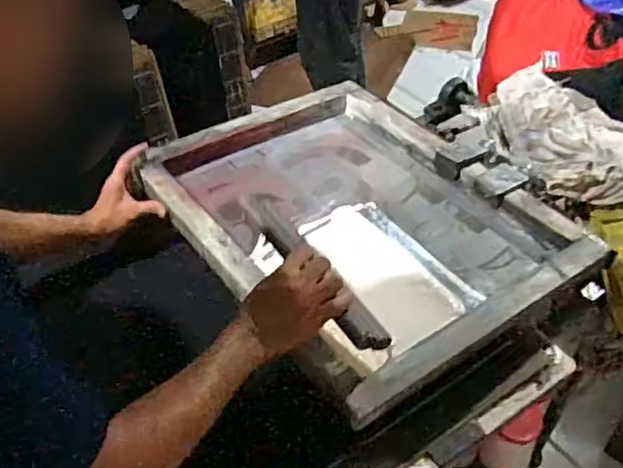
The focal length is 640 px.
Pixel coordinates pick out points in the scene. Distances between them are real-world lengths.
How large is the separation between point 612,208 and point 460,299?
35.3 centimetres

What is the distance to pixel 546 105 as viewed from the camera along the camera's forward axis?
119.1 centimetres

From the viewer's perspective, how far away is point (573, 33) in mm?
1717

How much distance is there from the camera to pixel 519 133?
46.58 inches

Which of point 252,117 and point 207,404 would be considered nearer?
point 207,404

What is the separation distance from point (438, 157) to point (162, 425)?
27.24 inches

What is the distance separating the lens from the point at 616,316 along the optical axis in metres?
1.030

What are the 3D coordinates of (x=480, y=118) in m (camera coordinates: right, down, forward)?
(0.318, -0.218, 1.226)

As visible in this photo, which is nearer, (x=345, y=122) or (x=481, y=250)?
(x=481, y=250)

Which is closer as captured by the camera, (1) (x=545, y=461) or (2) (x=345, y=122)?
(2) (x=345, y=122)

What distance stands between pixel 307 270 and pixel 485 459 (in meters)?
0.836

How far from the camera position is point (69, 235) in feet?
3.043

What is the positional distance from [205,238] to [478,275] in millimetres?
398

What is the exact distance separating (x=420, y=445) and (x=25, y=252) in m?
0.591

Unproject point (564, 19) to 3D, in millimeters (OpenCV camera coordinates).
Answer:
(689, -587, 1787)

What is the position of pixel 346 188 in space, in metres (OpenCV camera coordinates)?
(0.059, -0.077, 1.081)

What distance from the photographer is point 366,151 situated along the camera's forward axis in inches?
45.72

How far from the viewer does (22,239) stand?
2.874 ft

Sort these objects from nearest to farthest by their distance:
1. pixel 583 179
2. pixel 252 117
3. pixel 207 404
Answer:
pixel 207 404 < pixel 583 179 < pixel 252 117

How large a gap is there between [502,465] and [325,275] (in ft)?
2.795

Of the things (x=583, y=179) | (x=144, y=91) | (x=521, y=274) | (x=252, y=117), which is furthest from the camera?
(x=144, y=91)

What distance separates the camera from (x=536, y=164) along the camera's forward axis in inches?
45.37

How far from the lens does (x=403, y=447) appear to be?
0.778 m
